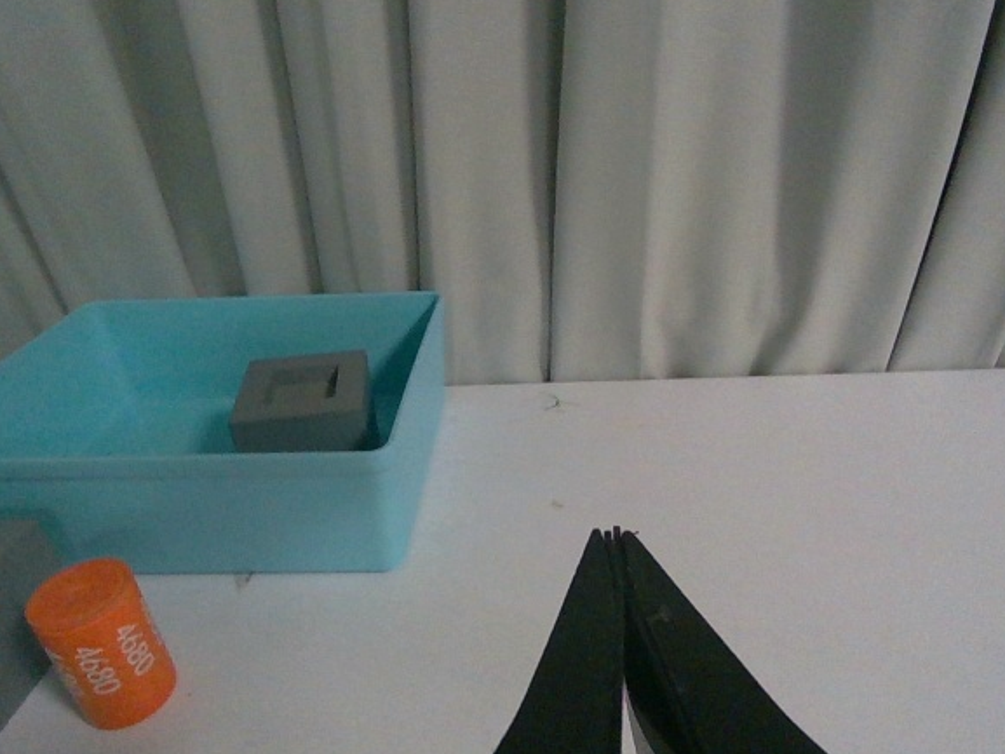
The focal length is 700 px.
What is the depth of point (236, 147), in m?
0.529
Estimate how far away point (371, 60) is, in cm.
49.7
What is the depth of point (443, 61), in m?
0.501
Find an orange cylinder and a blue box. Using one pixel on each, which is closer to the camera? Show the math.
Orange cylinder: pixel (87, 617), depth ≈ 33.6 cm
Blue box: pixel (100, 432), depth ≈ 60.6 cm
Comparison: 33.6 < 60.6
Closer to the camera: orange cylinder
